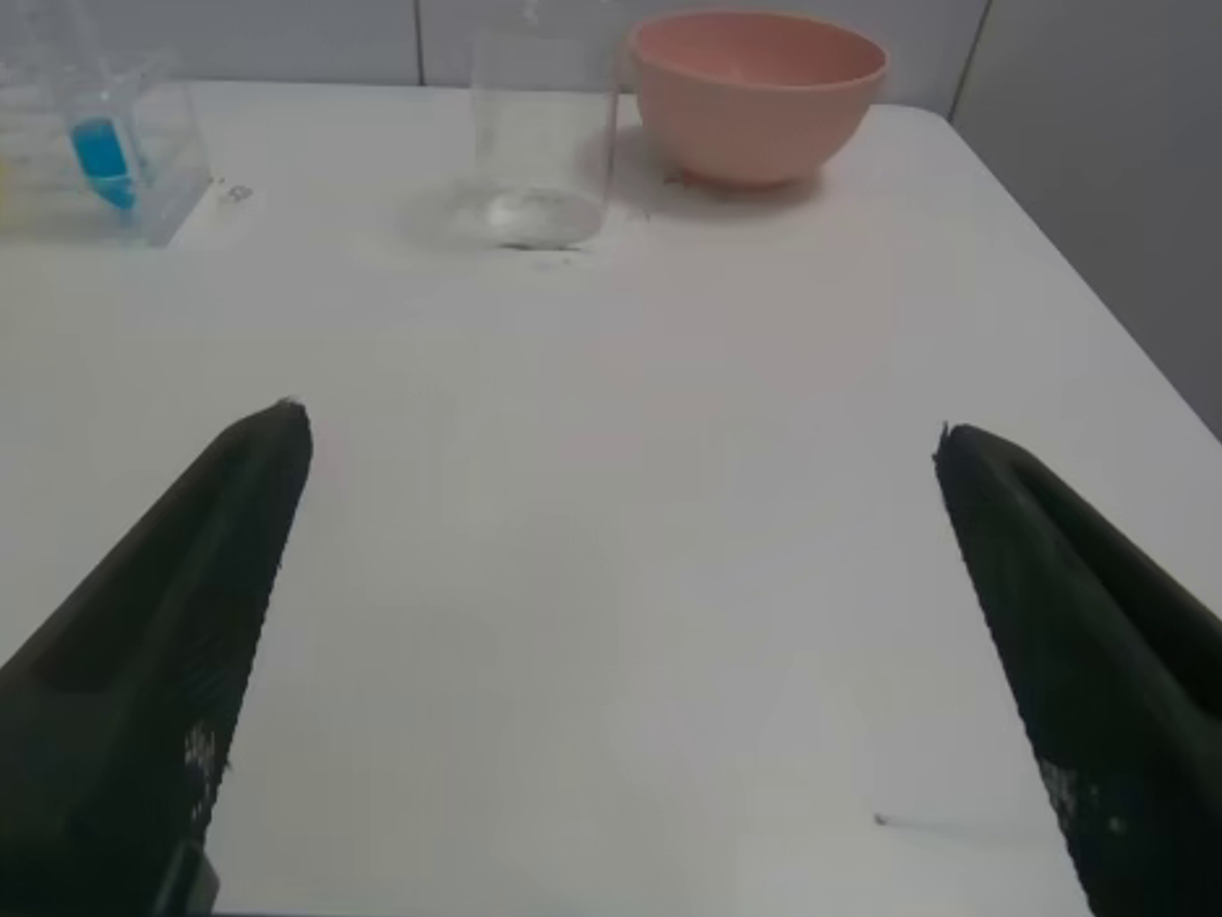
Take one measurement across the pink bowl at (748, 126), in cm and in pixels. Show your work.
Real size ≈ 12.4 cm
Edges: (641, 99), (870, 99)
Size in the image = 870 - 641 = 229 px
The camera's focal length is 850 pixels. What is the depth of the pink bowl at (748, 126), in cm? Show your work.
Distance = focal length × real size / size in the image = 850 × 12.4 / 229 = 46.0 cm
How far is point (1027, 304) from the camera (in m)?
0.43
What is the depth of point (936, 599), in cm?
28.3
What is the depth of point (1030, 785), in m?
0.23
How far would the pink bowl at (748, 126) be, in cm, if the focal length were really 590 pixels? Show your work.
Distance = focal length × real size / size in the image = 590 × 12.4 / 229 = 31.9 cm
